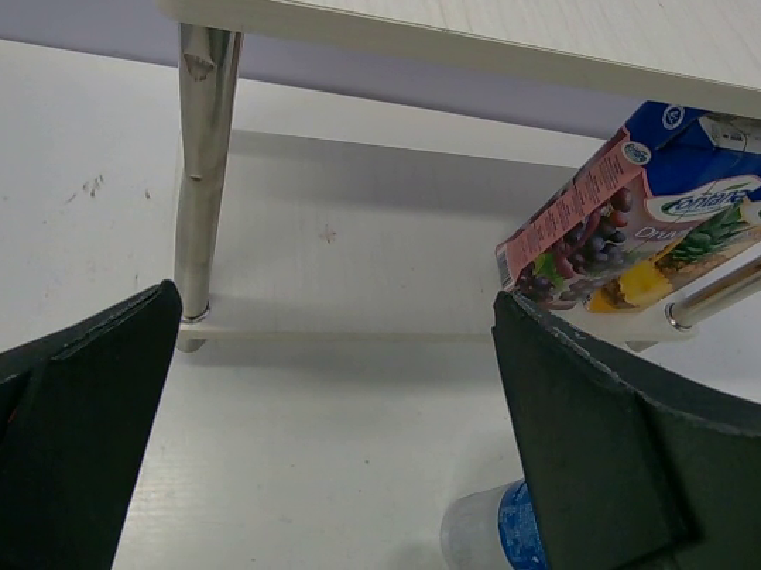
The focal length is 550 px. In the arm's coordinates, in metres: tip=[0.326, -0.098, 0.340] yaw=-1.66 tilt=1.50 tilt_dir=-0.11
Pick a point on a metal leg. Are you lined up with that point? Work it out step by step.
Metal leg: at (209, 51)
Where the gripper would land if lowered straight down: (221, 500)
Error right in the image ≈ -0.048 m
Error up in the image ≈ 0.104 m
Image right, in the arm's axes = (cos(yaw), sin(yaw)) = (cos(-1.66), sin(-1.66)) = (-0.089, -0.996)
Image up, in the arm's axes = (-sin(yaw), cos(yaw)) = (0.996, -0.089)
Move = error right × image right + error up × image up = -0.048 × (-0.089, -0.996) + 0.104 × (0.996, -0.089) = (0.108, 0.039) m
Target = tip + move = (0.326, -0.098) + (0.108, 0.039) = (0.434, -0.059) m
Length of the move = √(0.108² + 0.039²) = 0.115 m
Lined up (within 0.02 m)? 0.115 ≥ 0.02, so no
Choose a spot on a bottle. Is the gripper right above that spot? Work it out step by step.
Bottle: at (489, 528)
Where the gripper would land if lowered straight down: (221, 500)
Error right in the image ≈ 0.174 m
Error up in the image ≈ -0.020 m
Image right, in the arm's axes = (cos(yaw), sin(yaw)) = (cos(-1.66), sin(-1.66)) = (-0.089, -0.996)
Image up, in the arm's axes = (-sin(yaw), cos(yaw)) = (0.996, -0.089)
Move = error right × image right + error up × image up = 0.174 × (-0.089, -0.996) + (-0.020) × (0.996, -0.089) = (-0.035, -0.172) m
Target = tip + move = (0.326, -0.098) + (-0.035, -0.172) = (0.291, -0.270) m
Length of the move = √((-0.035)² + (-0.172)²) = 0.176 m
Lined up (within 0.02 m)? 0.176 ≥ 0.02, so no
